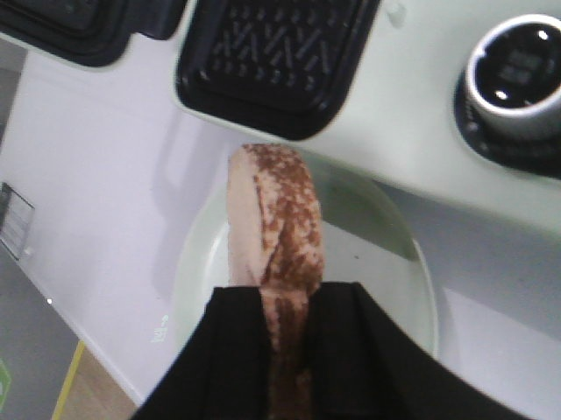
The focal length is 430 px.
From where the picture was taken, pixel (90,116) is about forty-nine centimetres away.
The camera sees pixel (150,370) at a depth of thirty-four centimetres.
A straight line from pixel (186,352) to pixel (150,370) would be twenty-nine centimetres long.
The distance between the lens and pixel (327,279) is twenty-five centimetres.
